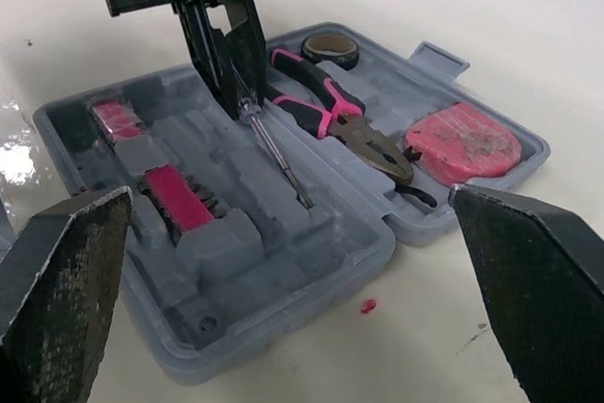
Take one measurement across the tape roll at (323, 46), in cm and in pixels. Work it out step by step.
Real size ≈ 4.3 cm
Edges: (303, 42), (359, 54)
Size in the image = √((359 - 303)² + (54 - 42)²) = 57 px
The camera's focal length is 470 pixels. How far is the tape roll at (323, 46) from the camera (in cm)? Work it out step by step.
Distance = focal length · real size / size in the image = 470 · 4.3 / 57 = 35.5 cm
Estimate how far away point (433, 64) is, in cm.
32.9
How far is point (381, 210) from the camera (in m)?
0.233
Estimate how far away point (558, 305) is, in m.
0.068
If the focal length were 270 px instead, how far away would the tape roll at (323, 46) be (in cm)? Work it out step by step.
Distance = focal length · real size / size in the image = 270 · 4.3 / 57 = 20.4 cm
